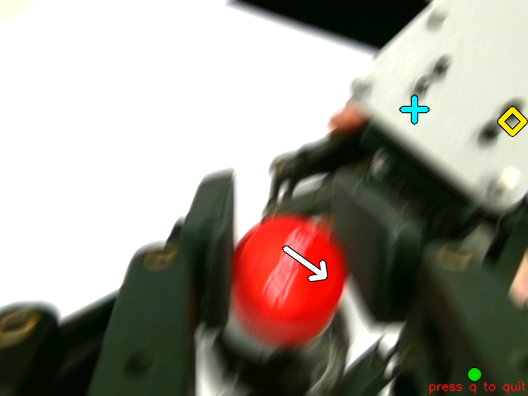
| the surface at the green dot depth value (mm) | 52 |
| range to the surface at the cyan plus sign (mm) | 107 |
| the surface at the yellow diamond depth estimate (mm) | 99 |
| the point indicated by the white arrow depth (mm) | 94 |
